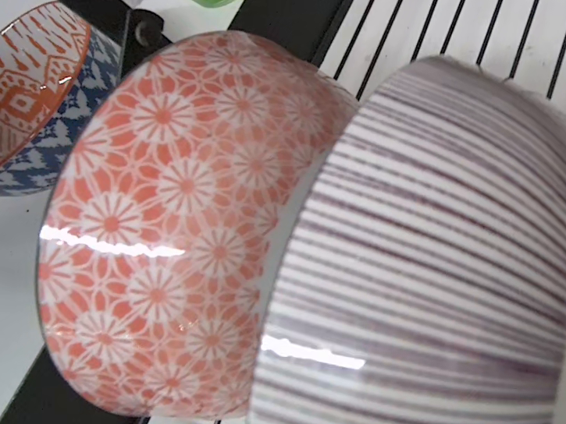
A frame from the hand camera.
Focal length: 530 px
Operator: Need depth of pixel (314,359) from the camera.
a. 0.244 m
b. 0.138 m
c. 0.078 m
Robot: c
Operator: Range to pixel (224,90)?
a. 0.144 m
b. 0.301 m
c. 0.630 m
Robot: a
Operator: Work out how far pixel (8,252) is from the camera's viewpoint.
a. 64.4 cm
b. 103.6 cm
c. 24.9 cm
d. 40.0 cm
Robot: d
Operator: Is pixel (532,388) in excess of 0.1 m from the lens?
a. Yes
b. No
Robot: b
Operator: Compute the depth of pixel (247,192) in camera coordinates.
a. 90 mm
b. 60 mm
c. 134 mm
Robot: c
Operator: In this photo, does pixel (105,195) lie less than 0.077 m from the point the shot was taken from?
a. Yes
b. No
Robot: b
